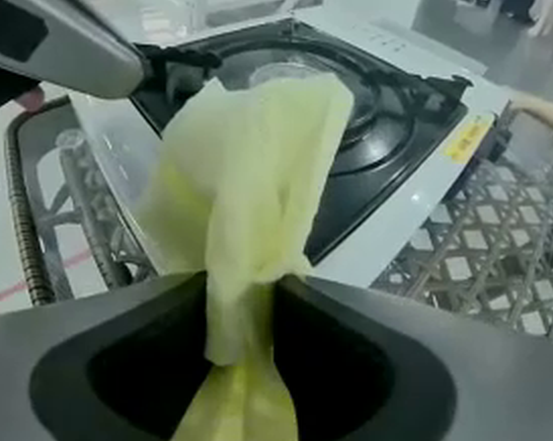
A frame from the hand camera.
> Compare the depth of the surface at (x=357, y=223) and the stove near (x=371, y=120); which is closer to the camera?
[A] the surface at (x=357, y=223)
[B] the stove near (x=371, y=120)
A
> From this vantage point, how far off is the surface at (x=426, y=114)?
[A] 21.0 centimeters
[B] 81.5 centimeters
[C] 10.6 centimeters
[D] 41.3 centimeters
A
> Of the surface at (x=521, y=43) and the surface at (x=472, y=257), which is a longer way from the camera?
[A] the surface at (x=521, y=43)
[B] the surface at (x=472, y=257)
A
